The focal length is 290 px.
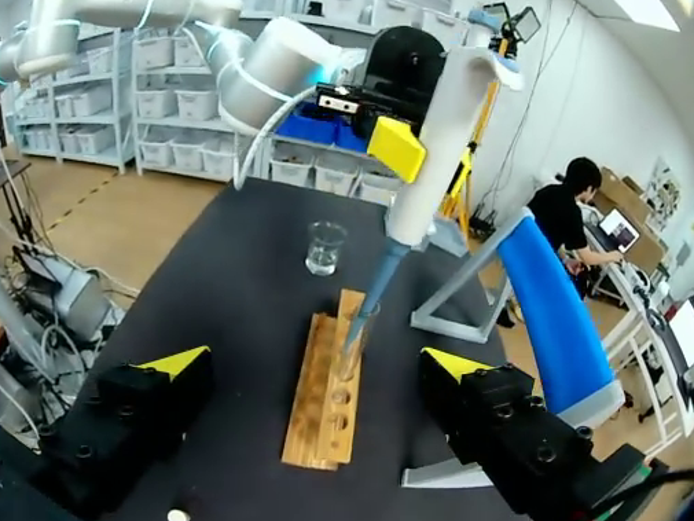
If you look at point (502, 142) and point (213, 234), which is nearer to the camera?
point (213, 234)

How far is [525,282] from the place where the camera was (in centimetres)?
29.8

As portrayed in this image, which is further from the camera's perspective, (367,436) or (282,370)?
(282,370)

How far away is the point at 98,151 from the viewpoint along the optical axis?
75.25 inches

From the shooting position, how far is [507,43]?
116.8cm

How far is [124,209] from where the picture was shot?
5.357 ft

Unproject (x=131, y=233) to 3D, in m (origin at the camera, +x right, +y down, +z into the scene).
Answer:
(-1.387, -0.168, 1.495)

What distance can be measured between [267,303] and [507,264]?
37.6cm

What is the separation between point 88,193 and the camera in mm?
1659

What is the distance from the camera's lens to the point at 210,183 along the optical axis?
2.112 m

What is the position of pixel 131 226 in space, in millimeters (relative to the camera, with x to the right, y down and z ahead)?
(-1434, -220, 1541)

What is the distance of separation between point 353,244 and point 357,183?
1537 millimetres

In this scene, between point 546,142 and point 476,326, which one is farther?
point 546,142

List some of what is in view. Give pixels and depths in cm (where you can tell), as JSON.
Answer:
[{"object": "beaker", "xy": [326, 249]}, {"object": "clear test tube", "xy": [352, 345]}, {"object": "rack", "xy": [326, 410], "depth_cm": 27.7}]

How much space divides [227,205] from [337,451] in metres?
0.600

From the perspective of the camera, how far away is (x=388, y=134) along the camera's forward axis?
6.05 inches

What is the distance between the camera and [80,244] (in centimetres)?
128.1

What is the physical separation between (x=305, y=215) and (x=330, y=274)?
206 millimetres
